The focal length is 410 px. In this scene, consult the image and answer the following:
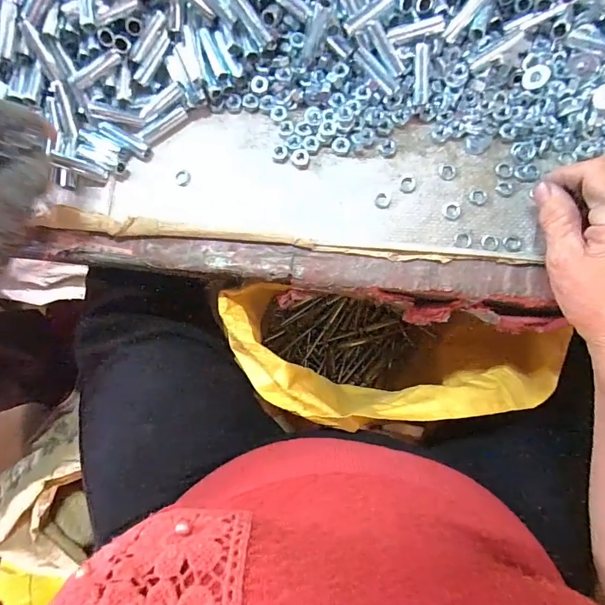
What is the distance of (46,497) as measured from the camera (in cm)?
62.0

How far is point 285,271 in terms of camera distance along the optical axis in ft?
1.075

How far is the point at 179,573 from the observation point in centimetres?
18.0

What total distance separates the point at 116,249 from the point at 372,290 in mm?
213

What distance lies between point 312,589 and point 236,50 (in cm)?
36.2

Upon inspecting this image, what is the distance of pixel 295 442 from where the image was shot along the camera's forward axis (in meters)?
0.342

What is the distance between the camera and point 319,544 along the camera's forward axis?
0.212 m

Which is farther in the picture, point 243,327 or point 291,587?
point 243,327

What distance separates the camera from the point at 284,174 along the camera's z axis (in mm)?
338

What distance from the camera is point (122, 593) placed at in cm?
17.0

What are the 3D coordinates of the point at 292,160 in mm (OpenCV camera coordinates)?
(-9, -117, 337)

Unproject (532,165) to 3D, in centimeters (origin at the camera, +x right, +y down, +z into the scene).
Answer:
(18.1, -10.8, 32.3)

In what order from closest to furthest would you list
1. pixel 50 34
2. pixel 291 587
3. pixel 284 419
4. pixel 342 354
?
1. pixel 291 587
2. pixel 50 34
3. pixel 284 419
4. pixel 342 354

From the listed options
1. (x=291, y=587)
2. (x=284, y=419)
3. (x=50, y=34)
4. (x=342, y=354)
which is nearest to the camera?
(x=291, y=587)

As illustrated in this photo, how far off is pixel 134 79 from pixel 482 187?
0.959ft

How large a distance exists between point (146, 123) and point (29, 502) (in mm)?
566

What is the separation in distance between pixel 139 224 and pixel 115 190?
0.041 m

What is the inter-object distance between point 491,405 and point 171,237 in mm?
318

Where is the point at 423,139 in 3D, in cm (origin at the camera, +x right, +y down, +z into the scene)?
(9.9, -13.4, 33.5)

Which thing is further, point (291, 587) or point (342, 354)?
point (342, 354)

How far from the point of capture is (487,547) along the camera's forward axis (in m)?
0.253

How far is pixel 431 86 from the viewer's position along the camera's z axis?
322 millimetres

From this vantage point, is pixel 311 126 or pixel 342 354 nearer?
pixel 311 126
